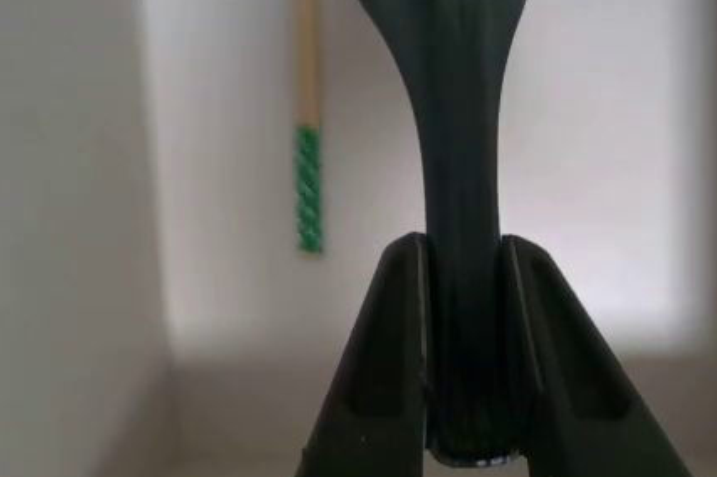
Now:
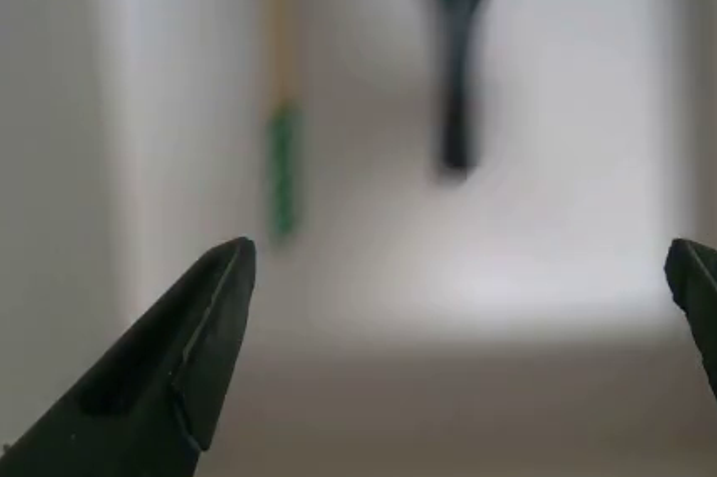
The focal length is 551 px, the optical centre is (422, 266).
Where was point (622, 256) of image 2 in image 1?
[640, 262]
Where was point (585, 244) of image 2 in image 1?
[604, 250]
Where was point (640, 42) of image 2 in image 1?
[669, 53]
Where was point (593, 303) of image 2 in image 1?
[610, 306]
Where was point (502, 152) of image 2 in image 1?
[528, 158]
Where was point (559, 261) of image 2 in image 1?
[579, 265]
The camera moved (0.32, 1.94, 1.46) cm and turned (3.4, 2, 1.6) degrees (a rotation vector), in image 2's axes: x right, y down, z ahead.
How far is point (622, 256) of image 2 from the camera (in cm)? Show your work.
In image 1: (640, 262)
Lens distortion: small
Without the rotation = (640, 262) rotated by (-3.4, -2, -1.6) degrees = (619, 289)
Shift in y = 289 - 256 = 33 px
Pixels from centre = 289 - 266 = 23 px
Depth = (focal length * move down - pixels from centre * move ahead) / shift = (551 * 1.94 - 23 * 1.46) / 33 = (1068.94 - 33.58) / 33 = 1035.36 / 33 = 31.4 cm
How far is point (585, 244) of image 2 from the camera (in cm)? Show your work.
In image 1: (604, 250)
Lens distortion: small
Without the rotation = (604, 250) rotated by (-3.4, -2, -1.6) degrees = (583, 278)
Shift in y = 278 - 244 = 34 px
Pixels from centre = 278 - 266 = 12 px
Depth = (focal length * move down - pixels from centre * move ahead) / shift = (551 * 1.94 - 12 * 1.46) / 34 = (1068.94 - 17.52) / 34 = 1051.42 / 34 = 30.9 cm
